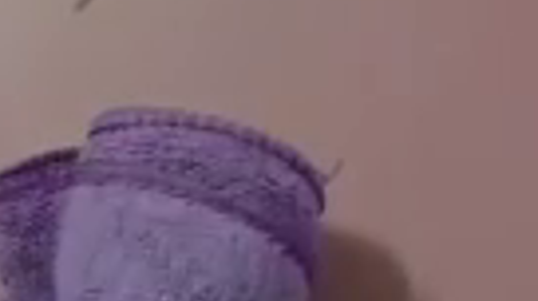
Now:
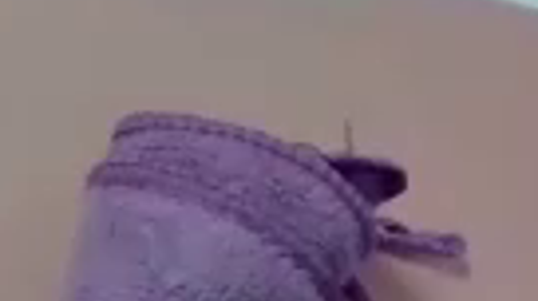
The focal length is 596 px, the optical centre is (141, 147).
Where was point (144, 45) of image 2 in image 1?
out of view
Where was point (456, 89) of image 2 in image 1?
out of view
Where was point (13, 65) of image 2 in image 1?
out of view
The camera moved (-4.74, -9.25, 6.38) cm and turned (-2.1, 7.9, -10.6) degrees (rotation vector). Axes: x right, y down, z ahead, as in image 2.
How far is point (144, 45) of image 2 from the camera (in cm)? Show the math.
Match in image 1: out of view, so can't triangulate
Depth by eye ≈ 18.5 cm
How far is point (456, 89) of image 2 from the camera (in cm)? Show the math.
Match in image 1: out of view, so can't triangulate
Depth by eye ≈ 18.5 cm
